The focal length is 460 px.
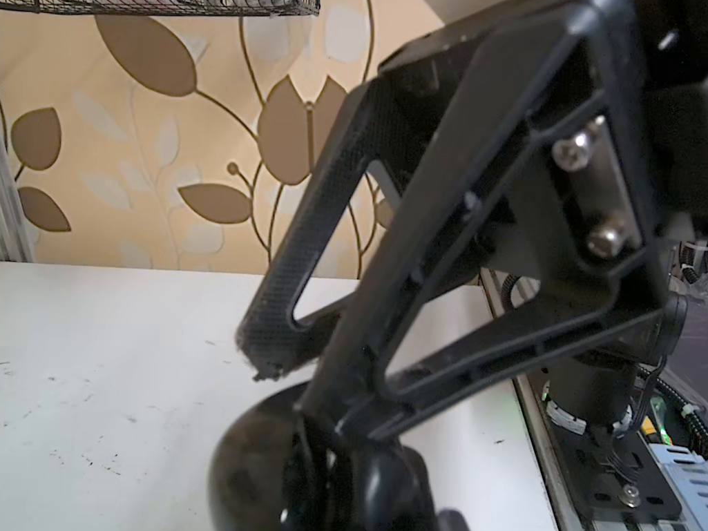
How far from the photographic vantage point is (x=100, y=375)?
45.7 cm

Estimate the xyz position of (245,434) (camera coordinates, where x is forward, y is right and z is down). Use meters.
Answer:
(0.082, -0.019, 0.028)

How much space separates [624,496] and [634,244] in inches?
11.52

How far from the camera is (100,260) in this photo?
76.6cm

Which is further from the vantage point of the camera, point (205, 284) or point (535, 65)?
point (205, 284)

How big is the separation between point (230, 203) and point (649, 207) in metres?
0.666

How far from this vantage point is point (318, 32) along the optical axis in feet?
1.984

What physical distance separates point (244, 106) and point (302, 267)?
0.584 m

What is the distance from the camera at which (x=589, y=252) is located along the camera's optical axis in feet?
0.313

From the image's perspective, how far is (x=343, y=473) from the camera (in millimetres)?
79

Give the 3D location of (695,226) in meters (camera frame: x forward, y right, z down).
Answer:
(0.100, 0.078, -0.008)

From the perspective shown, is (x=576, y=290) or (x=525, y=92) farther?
(x=576, y=290)

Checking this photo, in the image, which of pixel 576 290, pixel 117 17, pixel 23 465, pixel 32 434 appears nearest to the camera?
pixel 576 290

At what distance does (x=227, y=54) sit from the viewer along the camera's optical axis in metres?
0.629

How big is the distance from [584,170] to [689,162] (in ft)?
0.065

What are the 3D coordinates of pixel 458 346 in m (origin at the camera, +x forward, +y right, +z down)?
(0.095, 0.022, 0.016)

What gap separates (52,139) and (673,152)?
2.646 ft

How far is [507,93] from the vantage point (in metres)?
0.078

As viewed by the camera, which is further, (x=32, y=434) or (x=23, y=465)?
(x=32, y=434)

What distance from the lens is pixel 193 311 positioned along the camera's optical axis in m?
0.565

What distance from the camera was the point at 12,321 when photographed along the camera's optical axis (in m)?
0.552

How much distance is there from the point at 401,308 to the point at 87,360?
0.488m

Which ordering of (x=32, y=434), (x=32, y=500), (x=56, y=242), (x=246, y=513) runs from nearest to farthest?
(x=246, y=513)
(x=32, y=500)
(x=32, y=434)
(x=56, y=242)
